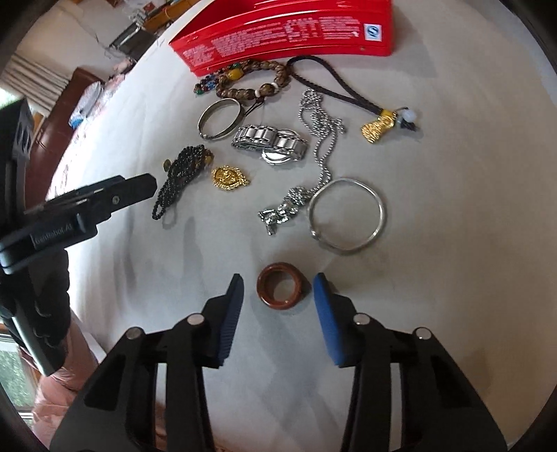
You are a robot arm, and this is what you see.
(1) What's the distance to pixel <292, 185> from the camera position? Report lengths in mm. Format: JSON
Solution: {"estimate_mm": 142}
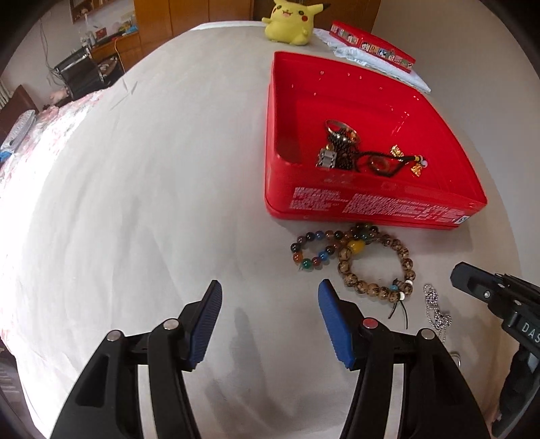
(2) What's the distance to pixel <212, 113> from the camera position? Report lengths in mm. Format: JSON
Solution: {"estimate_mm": 227}
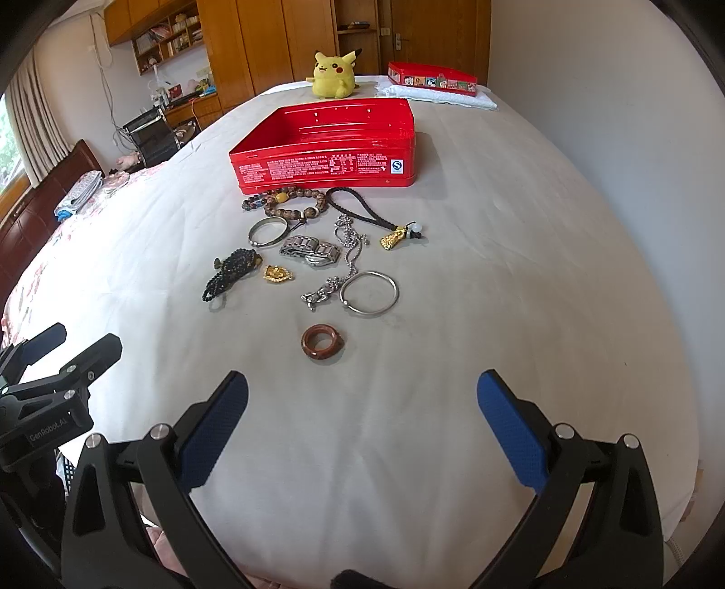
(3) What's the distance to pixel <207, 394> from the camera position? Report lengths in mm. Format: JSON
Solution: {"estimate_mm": 188}
